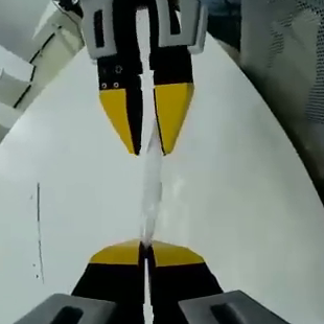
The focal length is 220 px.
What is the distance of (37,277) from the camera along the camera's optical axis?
0.443 m

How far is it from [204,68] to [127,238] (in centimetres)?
31.4

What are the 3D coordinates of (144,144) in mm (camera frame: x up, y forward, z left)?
(30, 381, 30)

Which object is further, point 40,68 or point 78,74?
point 40,68

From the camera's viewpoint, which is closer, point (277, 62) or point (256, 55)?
point (277, 62)

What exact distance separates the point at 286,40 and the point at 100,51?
215 mm

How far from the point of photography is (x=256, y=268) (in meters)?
0.227

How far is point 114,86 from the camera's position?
0.141 meters

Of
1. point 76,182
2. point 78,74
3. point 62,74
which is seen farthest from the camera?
point 62,74

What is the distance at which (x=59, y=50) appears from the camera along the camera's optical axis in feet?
10.576

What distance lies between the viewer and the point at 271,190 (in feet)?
0.808

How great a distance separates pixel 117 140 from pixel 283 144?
0.297 metres

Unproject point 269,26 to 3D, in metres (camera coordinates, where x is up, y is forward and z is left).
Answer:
(0.161, 0.213, -0.138)

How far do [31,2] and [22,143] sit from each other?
4.551 m

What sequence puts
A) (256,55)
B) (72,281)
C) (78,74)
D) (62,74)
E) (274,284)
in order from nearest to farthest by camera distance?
(274,284), (256,55), (72,281), (78,74), (62,74)

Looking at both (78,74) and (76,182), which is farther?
(78,74)

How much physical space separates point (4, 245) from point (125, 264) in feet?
2.590

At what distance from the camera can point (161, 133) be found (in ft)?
0.466

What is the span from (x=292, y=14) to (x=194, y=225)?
0.286m

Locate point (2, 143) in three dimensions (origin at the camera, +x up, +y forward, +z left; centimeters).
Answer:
(7.5, 94.2, 83.1)

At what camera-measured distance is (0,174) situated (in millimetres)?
813

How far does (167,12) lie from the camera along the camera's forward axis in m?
0.106

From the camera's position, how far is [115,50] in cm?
12.8
